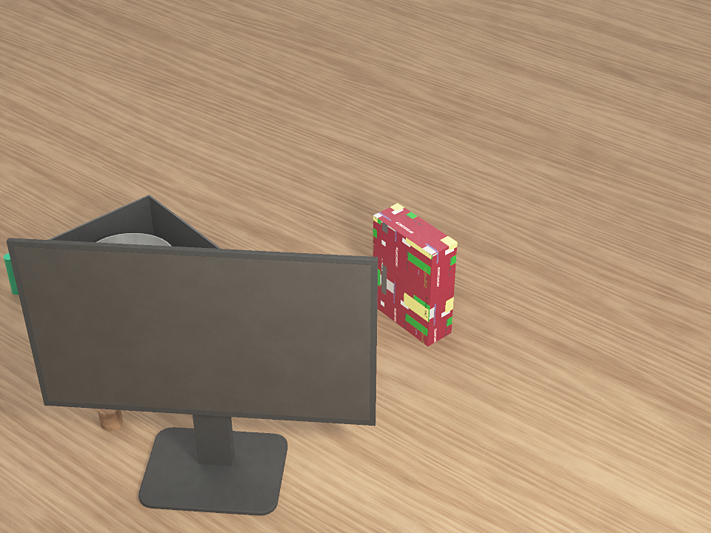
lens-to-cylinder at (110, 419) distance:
1.92m
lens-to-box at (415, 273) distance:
2.04m
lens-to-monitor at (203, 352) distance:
1.70m
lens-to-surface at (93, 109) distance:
2.78m
